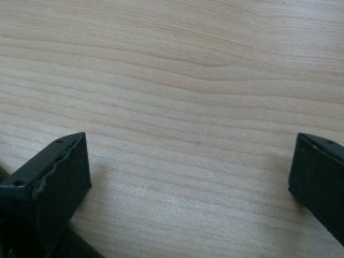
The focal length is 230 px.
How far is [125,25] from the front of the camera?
144mm

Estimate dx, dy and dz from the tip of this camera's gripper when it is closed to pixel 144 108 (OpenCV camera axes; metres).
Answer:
(-0.021, -0.017, 0.003)

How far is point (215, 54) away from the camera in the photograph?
133 millimetres

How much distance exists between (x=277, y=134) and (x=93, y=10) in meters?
0.13

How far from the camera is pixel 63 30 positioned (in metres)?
0.14

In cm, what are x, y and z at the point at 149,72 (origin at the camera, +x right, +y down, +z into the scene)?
(-1.3, -3.1, 12.6)

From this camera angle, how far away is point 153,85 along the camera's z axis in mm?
122

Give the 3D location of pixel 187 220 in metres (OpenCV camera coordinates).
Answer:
(0.006, 0.035, 0.091)

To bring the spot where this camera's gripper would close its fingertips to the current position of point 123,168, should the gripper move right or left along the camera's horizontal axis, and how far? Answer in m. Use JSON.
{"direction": "left", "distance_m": 0.029}

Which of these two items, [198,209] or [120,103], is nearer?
[198,209]

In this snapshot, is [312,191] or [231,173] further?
[231,173]

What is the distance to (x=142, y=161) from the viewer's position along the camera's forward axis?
0.10m

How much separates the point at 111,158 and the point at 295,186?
0.250 feet

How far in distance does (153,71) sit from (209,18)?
0.06 metres

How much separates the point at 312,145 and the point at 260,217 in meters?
0.04

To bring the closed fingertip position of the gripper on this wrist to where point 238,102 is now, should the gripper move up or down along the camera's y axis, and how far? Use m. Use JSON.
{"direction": "up", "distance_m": 0.020}

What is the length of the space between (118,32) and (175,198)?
104 mm

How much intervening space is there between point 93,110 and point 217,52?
7.6cm

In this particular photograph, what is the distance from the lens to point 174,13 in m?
0.15

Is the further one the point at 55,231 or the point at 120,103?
the point at 120,103

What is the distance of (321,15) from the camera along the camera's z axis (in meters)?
0.15

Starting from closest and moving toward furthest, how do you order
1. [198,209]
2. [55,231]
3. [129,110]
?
[55,231] < [198,209] < [129,110]

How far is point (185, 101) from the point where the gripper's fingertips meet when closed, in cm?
2.1

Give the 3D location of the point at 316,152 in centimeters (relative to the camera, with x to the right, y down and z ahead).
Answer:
(4.5, 0.7, 7.3)

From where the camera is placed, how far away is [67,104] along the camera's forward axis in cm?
11.6

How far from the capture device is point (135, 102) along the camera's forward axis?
0.12 meters

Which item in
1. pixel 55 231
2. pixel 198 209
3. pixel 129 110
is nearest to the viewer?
pixel 55 231
